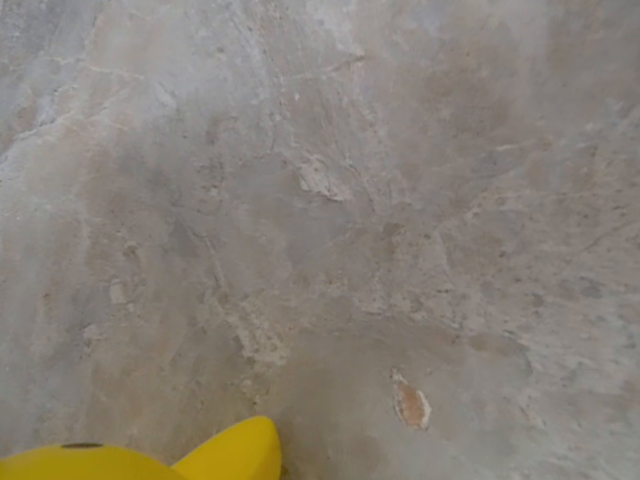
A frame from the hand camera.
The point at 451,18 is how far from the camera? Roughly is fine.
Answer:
From the lens, the point at 451,18 is about 13 cm away.
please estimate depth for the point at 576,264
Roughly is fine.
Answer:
The distance between the camera and the point at 576,264 comes out to 12 cm.
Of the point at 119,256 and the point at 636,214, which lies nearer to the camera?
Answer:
Comparing how far the point at 119,256 and the point at 636,214 are from the camera, the nearer is the point at 636,214.
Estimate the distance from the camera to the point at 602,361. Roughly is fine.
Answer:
The z-distance from the camera to the point at 602,361 is 12 cm.
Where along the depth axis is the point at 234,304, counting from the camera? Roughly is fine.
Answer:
The depth of the point at 234,304 is 17 cm.
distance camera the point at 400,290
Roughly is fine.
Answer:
In this image, the depth of the point at 400,290 is roughly 14 cm.
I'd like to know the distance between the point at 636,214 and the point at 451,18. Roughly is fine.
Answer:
The real-world distance between the point at 636,214 and the point at 451,18 is approximately 6 cm.
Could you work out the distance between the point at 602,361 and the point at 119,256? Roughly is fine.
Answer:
The 3D distance between the point at 602,361 and the point at 119,256 comes to 14 cm.
